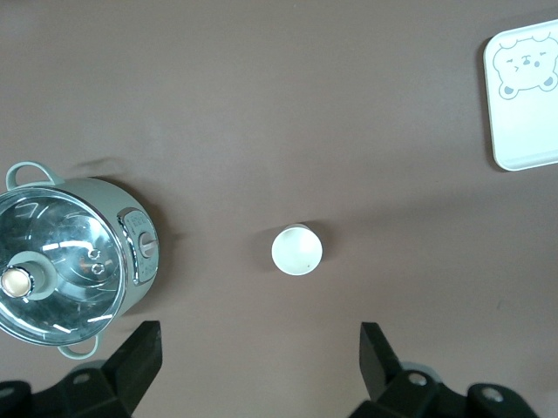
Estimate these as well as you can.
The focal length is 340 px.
Prompt: The surface at [132, 131] is how far from the surface at [425, 165], in centimetres? Just the number.
Response: 51.0

Prompt: Kindly provide the distance between the surface at [183, 270] and the surface at [166, 187]. Answer in centimetres. Just the number.
Response: 15.5

Prompt: Measure the straight-line distance from the surface at [516, 16] to the surface at [322, 183]. Answer in centimetres. Just the number.
Response: 40.2

Prompt: Tell me the distance from the viewpoint to the surface at [183, 270]. Answer in centimetres. Just the number.
Response: 62.3

Prompt: depth from camera for the surface at [420, 187]
Answer in centimetres. Just the number.
Response: 58.1

Prompt: Is the surface at [166, 187] nearer than 30 cm to the camera or not? (yes/no)
Response: no

